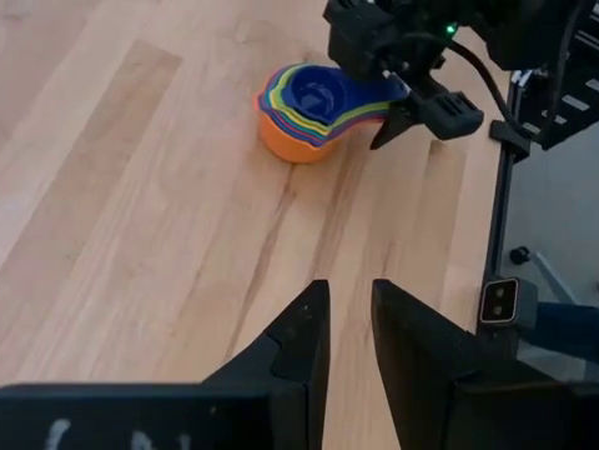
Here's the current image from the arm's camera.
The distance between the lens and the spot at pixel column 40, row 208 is 34.0 centimetres.
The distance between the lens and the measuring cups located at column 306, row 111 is 34.8 centimetres.
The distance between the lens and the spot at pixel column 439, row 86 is 33.0 centimetres.
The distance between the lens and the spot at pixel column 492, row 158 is 47.4 centimetres.
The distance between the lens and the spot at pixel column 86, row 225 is 34.4 centimetres.
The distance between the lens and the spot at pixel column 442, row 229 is 42.7 centimetres.
